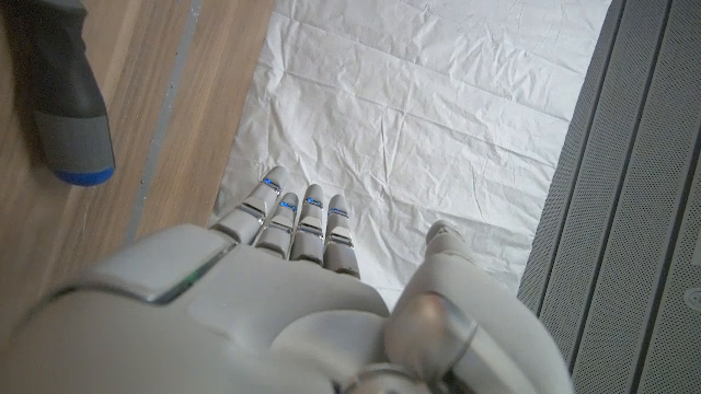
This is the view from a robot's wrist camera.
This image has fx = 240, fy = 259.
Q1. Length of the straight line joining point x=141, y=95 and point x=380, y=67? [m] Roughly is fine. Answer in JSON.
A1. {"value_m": 0.49}

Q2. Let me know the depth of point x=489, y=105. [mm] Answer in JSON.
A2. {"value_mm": 636}

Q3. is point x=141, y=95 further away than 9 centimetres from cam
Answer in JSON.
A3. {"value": true}

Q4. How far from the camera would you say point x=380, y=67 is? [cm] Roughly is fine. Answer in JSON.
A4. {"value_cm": 58}

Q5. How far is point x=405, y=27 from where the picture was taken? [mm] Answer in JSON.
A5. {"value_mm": 588}

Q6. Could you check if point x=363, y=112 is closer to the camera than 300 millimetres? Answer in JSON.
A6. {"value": false}

